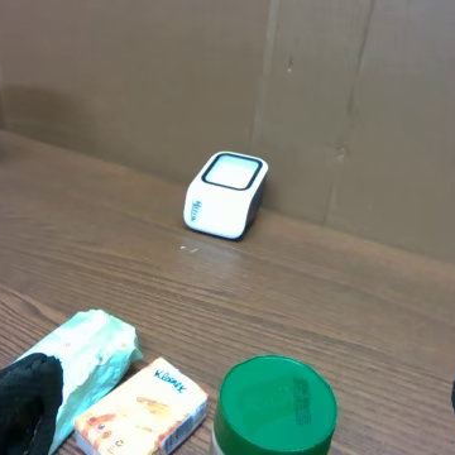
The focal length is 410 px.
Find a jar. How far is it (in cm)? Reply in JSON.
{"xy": [276, 411], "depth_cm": 21.4}
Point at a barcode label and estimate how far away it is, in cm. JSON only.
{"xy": [180, 434], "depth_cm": 27.2}
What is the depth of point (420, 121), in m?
0.548
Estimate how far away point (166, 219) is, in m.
0.597
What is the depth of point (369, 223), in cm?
62.3
